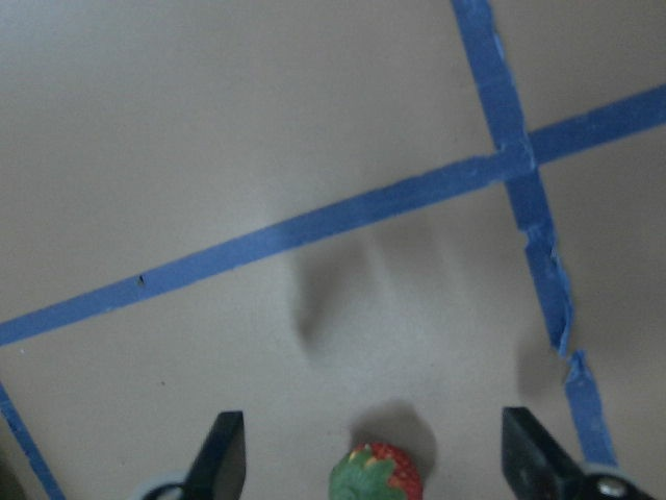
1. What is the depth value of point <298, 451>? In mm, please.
188 mm
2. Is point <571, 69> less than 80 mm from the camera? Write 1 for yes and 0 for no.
0
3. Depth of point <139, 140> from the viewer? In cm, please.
16.6 cm
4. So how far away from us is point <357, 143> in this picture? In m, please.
0.149 m
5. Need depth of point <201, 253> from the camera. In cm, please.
17.3 cm
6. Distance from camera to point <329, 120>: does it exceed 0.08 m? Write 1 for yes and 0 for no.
1
